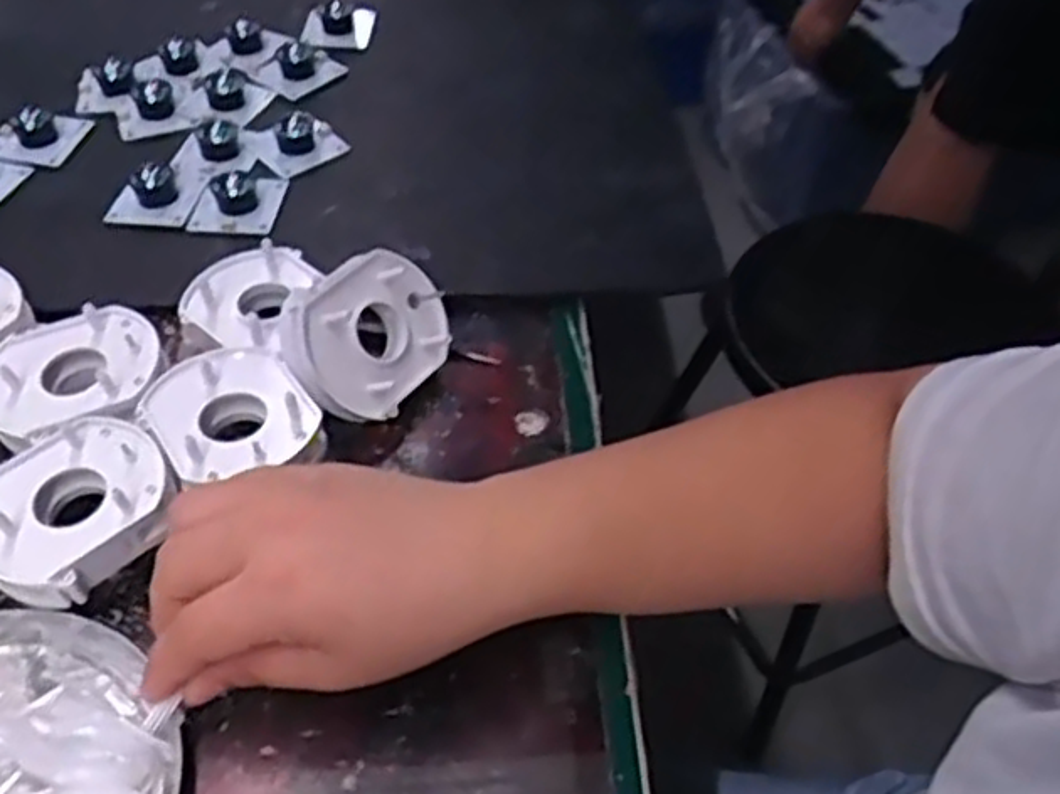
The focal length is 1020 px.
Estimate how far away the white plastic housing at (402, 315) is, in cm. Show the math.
Edges: (300, 383), (439, 292)
Actual size ≈ 6.9 cm
Apparent size = √((439 − 300)² + (383 − 292)²) = 166 px
Depth = focal length × actual size / apparent size = 1020 × 6.9 / 166 = 42.4 cm
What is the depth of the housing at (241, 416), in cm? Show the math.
Edges: (137, 422), (303, 388)
Actual size ≈ 6.6 cm
Apparent size = √((303 − 137)² + (422 − 388)²) = 169 px
Depth = focal length × actual size / apparent size = 1020 × 6.6 / 169 = 39.8 cm
